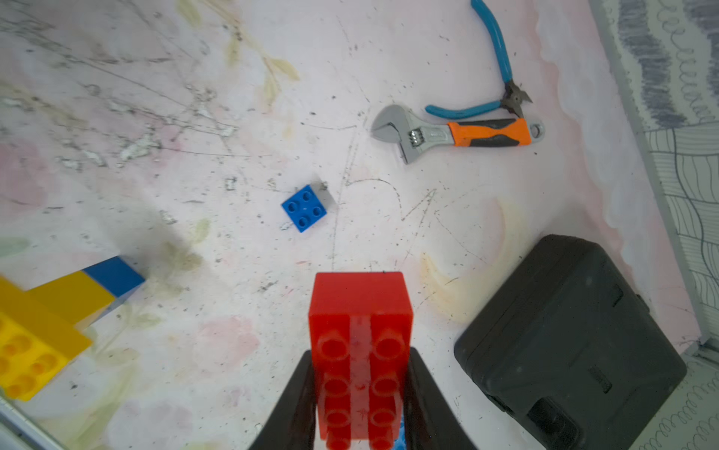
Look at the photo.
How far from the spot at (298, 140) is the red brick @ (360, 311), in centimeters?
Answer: approximately 20.6 cm
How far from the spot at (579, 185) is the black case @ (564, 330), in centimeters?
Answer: approximately 17.4 cm
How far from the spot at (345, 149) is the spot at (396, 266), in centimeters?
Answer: approximately 13.1 cm
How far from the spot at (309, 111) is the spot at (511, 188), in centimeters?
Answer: approximately 24.6 cm
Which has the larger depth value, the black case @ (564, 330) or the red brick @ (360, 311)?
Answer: the black case
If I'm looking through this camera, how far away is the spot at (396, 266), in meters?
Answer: approximately 0.284 m
